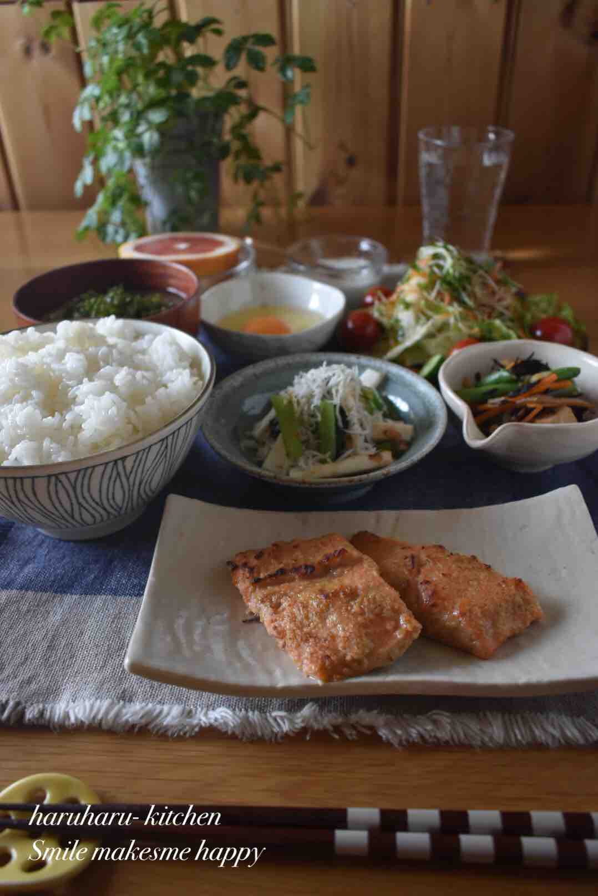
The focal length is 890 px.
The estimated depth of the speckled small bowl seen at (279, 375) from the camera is 60.4 cm.
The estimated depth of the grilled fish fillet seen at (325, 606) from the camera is 43.8 cm.
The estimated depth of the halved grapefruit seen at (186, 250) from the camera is 74.6 cm.
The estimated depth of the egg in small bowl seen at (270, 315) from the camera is 70.3 cm.
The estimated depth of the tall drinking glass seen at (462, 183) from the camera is 82.5 cm.
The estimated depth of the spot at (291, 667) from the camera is 43.0 cm.
